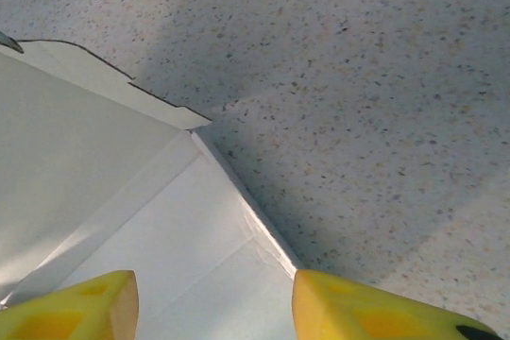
Relative to the jaws, the side-to-side position of the paper box at x=53, y=176 is 8.9 cm to the left.
Counting only the direction the gripper points, the paper box at x=53, y=176 is ahead of the jaw tips by 11.0 cm.
